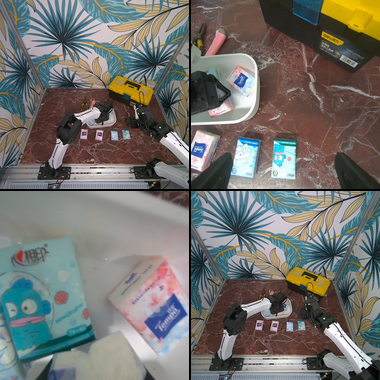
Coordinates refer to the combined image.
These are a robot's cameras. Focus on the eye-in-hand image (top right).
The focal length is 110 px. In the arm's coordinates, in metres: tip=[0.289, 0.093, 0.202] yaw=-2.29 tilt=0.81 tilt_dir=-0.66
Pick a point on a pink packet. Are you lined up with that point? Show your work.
Pink packet: at (221, 110)
Where the gripper would land if it went straight down: (288, 145)
Error right in the image ≈ -0.171 m
Error up in the image ≈ 0.076 m
Image right, in the arm's axes = (cos(yaw), sin(yaw)) = (cos(-2.29), sin(-2.29)) = (-0.659, -0.752)
Image up, in the arm's axes = (-sin(yaw), cos(yaw)) = (0.752, -0.659)
Move = error right × image right + error up × image up = -0.171 × (-0.659, -0.752) + 0.076 × (0.752, -0.659) = (0.170, 0.079) m
New position = tip + move = (0.289, 0.093) + (0.170, 0.079) = (0.459, 0.172) m
Distance to move = √(0.170² + 0.079²) = 0.187 m
Lined up (within 0.02 m)? 0.187 ≥ 0.02, so no
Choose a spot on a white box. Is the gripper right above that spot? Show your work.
White box: at (244, 109)
Where the gripper would land if it went straight down: (288, 145)
Error right in the image ≈ -0.121 m
Error up in the image ≈ 0.083 m
Image right, in the arm's axes = (cos(yaw), sin(yaw)) = (cos(-2.29), sin(-2.29)) = (-0.659, -0.752)
Image up, in the arm's axes = (-sin(yaw), cos(yaw)) = (0.752, -0.659)
Move = error right × image right + error up × image up = -0.121 × (-0.659, -0.752) + 0.083 × (0.752, -0.659) = (0.142, 0.036) m
New position = tip + move = (0.289, 0.093) + (0.142, 0.036) = (0.431, 0.129) m
Distance to move = √(0.142² + 0.036²) = 0.146 m
Lined up (within 0.02 m)? 0.146 ≥ 0.02, so no
